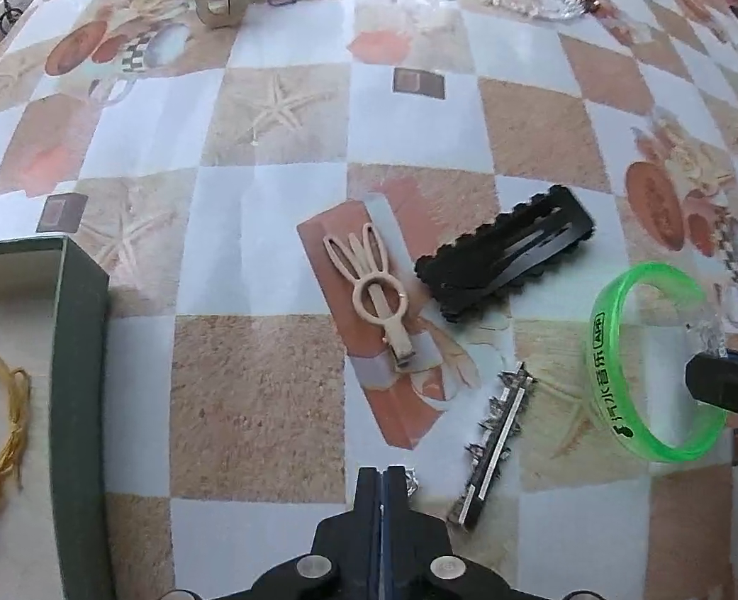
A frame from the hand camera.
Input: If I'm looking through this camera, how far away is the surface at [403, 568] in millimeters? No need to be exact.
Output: 71 mm
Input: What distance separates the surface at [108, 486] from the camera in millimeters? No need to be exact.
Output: 130 mm
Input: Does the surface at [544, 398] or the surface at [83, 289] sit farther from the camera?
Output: the surface at [544, 398]
